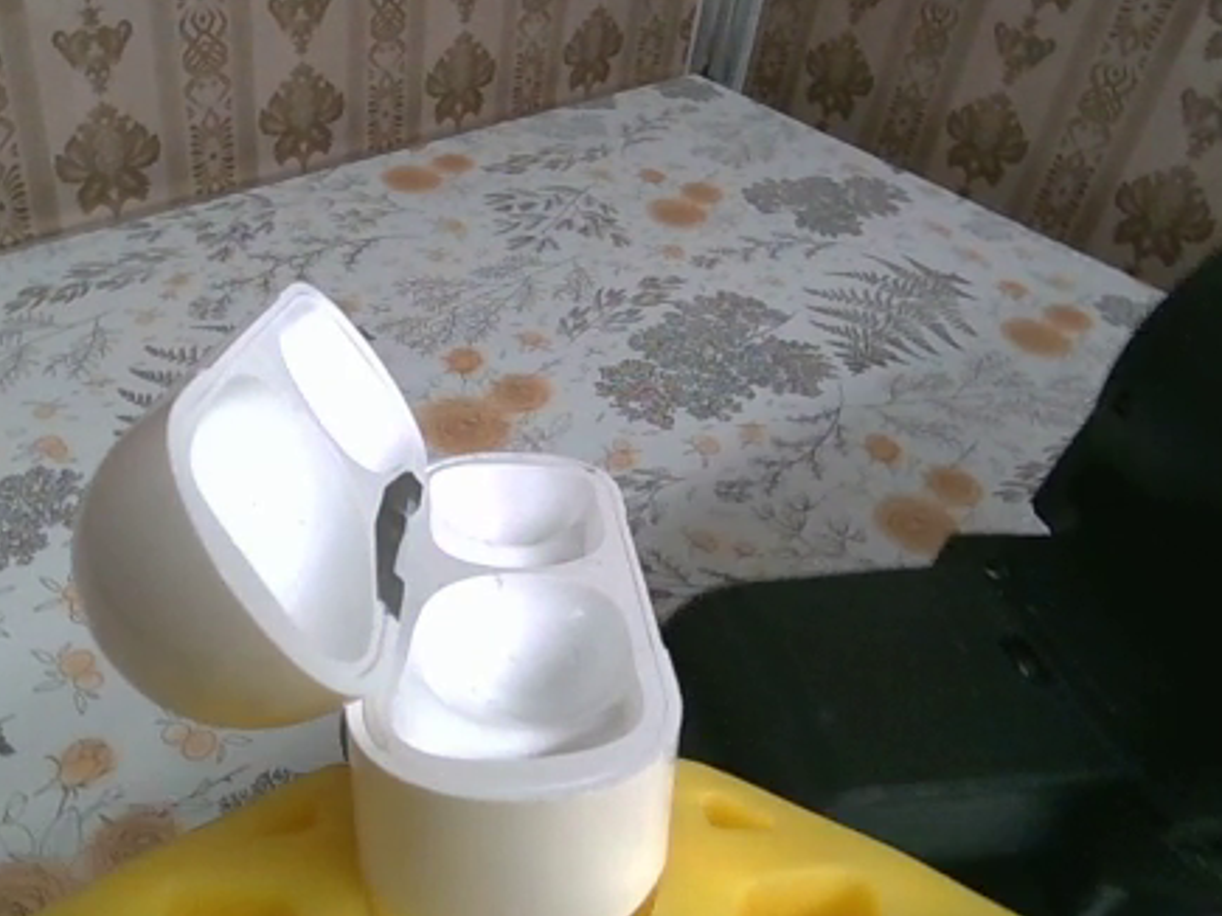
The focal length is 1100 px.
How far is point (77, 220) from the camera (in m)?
0.694
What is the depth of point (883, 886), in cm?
6.8
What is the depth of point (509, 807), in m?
0.060
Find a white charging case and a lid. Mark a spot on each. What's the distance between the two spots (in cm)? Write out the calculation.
White charging case: pixel (282, 566), depth ≈ 6.4 cm
Lid: pixel (242, 521), depth ≈ 6.2 cm
Gap in the image plane ≈ 0.3 cm
Depth gap = 6.4 - 6.2 = 0.2 cm
Straight-line distance = √(gap in the image plane² + depth gap²) = √(0.3² + 0.2²) = 0.4 cm
